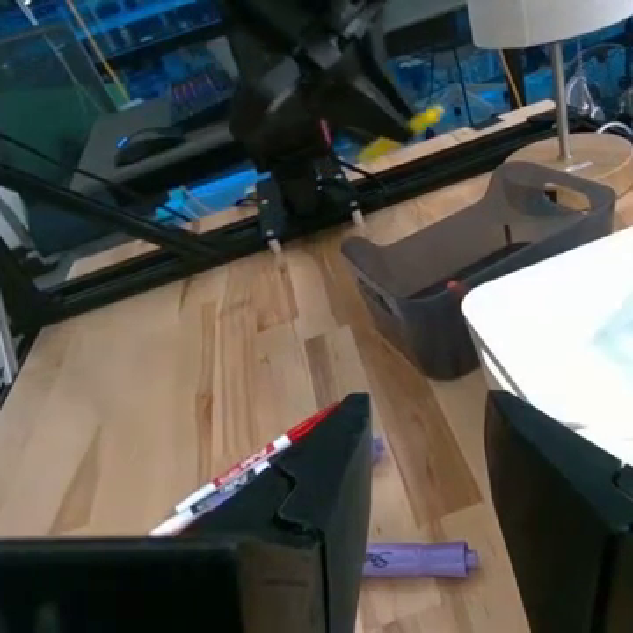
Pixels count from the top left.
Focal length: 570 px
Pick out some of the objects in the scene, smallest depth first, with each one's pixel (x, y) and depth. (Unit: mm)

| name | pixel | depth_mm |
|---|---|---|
| purple marker | [452, 558] | 302 |
| dark gray plastic bin | [414, 287] | 533 |
| black computer mouse | [148, 143] | 977 |

